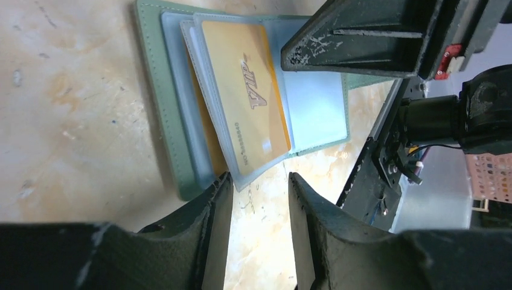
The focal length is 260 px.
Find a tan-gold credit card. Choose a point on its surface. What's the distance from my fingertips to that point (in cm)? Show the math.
Where the fingertips would meet: at (260, 179), depth ~ 14.9 cm
Tan-gold credit card: at (237, 40), depth ~ 15.2 cm
Ahead = object depth - fingertip depth = 15.2 - 14.9 = 0.3 cm
Right of the fingertips ~ -1.3 cm
Down from the fingertips ~ -8.0 cm
Distance = sqrt(ahead**2 + right**2 + down**2) = sqrt(0.3**2 + (-1.3)**2 + (-8.0)**2) = 8.1 cm
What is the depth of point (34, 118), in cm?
10.3
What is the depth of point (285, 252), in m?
0.206
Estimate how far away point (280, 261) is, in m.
0.202
